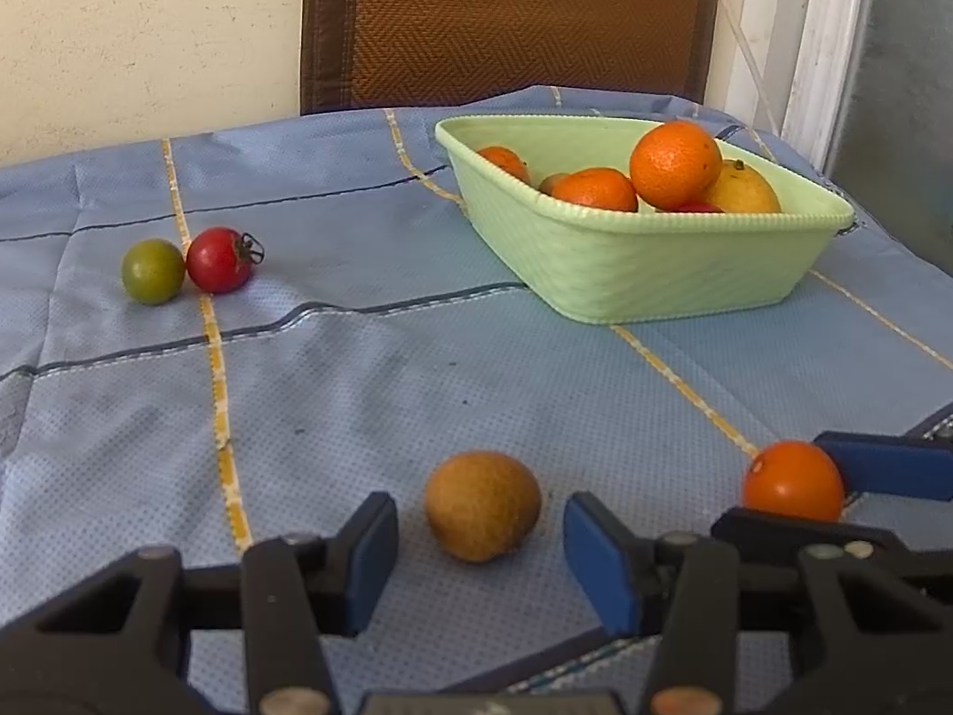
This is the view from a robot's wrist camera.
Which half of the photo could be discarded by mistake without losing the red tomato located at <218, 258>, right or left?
Right.
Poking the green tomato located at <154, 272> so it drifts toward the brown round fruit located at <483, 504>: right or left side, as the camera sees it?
Left.
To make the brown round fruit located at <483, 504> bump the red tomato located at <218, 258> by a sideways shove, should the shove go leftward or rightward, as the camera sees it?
Leftward.
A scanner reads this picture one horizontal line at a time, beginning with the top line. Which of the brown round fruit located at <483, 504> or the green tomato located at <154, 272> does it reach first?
The green tomato.
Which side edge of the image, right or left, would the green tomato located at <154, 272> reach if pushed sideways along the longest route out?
Right.
